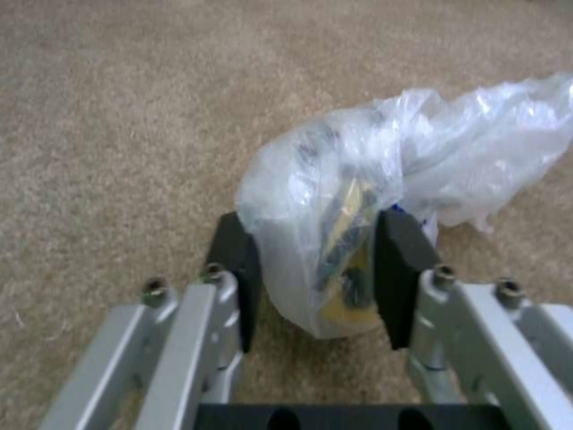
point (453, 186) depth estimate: 12.0 centimetres
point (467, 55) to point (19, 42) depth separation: 8.8 centimetres
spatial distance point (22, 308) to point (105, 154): 9.7 centimetres
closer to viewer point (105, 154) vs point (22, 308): Point (22, 308)
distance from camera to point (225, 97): 26.8 centimetres
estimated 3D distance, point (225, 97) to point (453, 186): 20.8 centimetres
